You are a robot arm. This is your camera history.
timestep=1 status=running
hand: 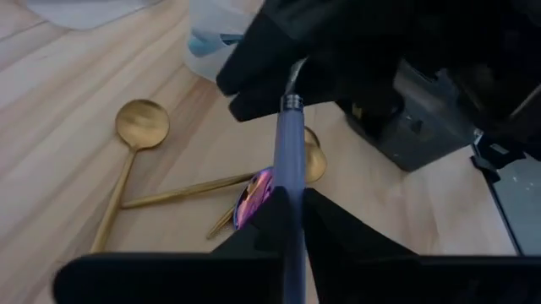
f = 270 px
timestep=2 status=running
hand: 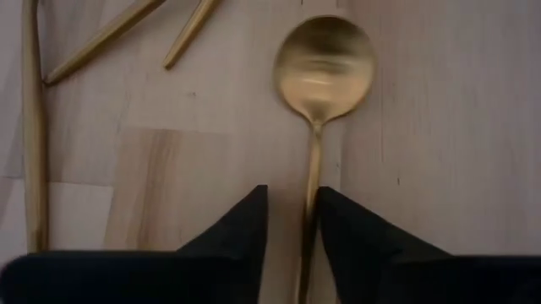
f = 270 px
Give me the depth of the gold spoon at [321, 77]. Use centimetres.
About 10.4 cm.

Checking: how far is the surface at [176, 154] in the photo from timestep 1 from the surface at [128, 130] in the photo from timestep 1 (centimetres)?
About 4.0 cm.

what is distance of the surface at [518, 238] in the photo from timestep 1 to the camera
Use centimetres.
About 40.4 cm.

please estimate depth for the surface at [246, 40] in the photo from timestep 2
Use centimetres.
About 10.9 cm.

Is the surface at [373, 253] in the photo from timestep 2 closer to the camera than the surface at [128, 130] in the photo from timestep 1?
Yes.

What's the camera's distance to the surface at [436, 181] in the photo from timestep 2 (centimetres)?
About 10.6 cm.

